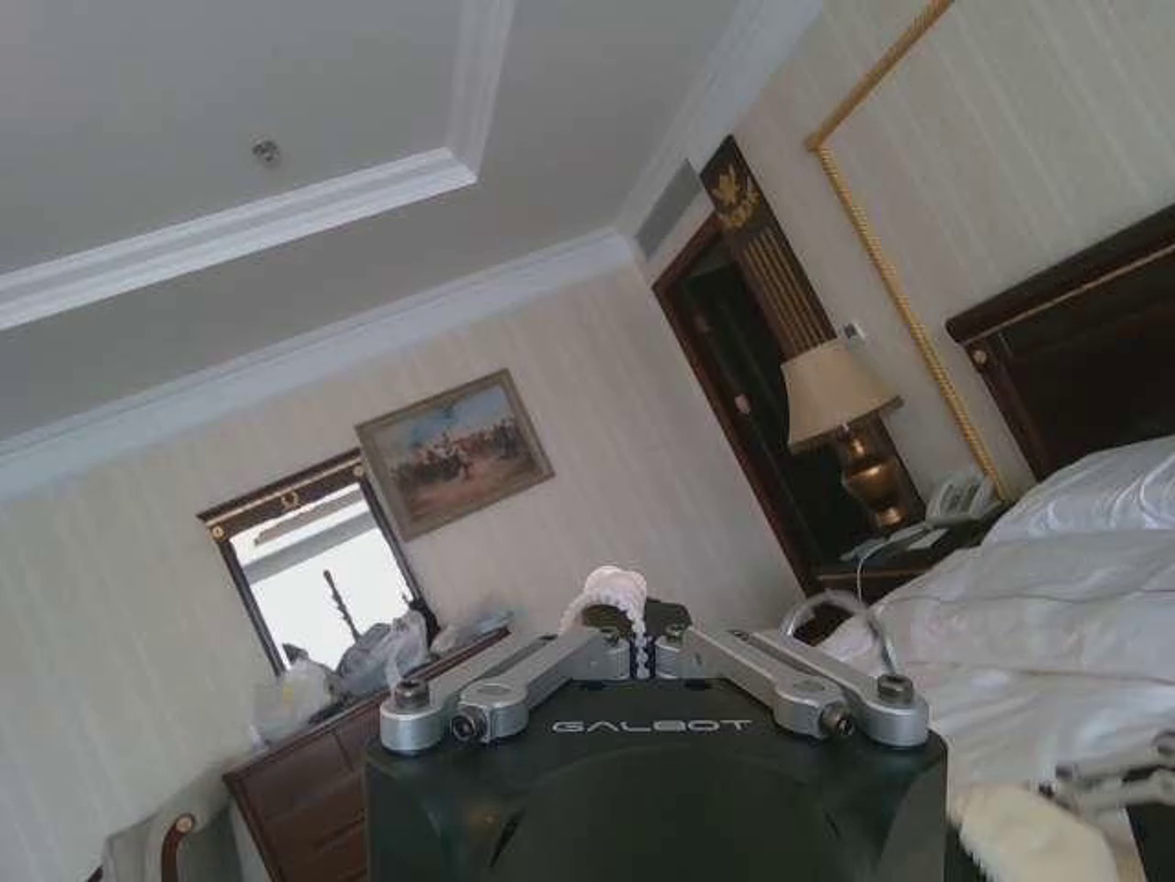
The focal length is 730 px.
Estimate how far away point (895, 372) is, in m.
2.706
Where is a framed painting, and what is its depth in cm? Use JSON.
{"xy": [456, 452], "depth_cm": 361.6}
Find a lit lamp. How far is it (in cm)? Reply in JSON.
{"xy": [841, 395], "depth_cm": 257.0}
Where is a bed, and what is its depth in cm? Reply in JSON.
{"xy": [1029, 609], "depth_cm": 128.2}
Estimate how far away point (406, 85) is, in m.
2.336
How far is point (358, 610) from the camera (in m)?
3.323
